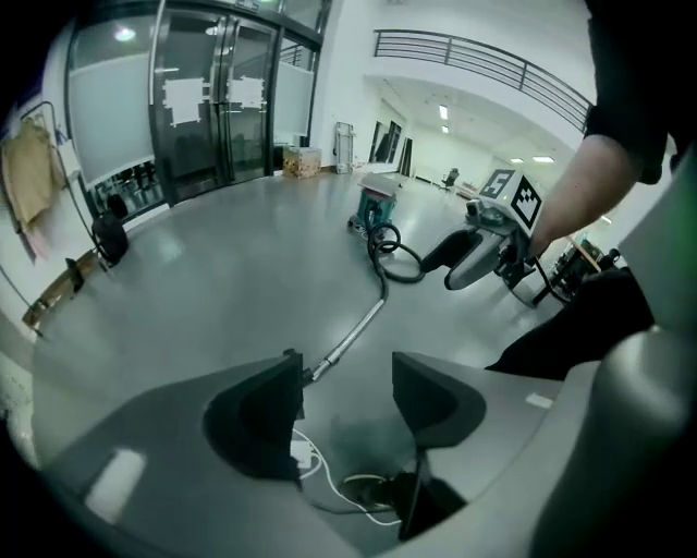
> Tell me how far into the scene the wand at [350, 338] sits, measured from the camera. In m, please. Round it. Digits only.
0.70
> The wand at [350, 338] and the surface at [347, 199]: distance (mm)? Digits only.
1858
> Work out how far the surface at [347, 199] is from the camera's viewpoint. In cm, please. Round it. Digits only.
204
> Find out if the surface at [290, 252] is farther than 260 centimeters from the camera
no
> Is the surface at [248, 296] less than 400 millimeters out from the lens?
no
